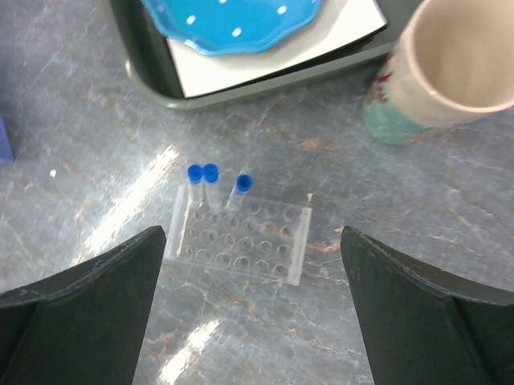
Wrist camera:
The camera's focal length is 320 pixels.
Is the plate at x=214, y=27 left or right of the gripper, and by how much? In metres, please. Use signs: + is right.
-0.037

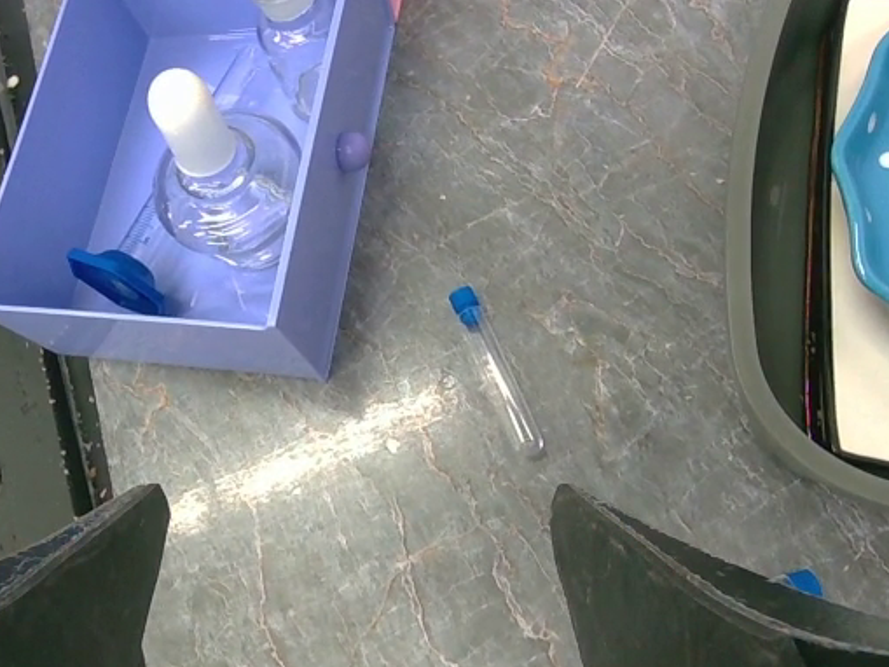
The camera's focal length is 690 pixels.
Is the cap at x=184, y=110 left or right of the gripper, and by how much? In metres, please. Count right as positive.
-0.072

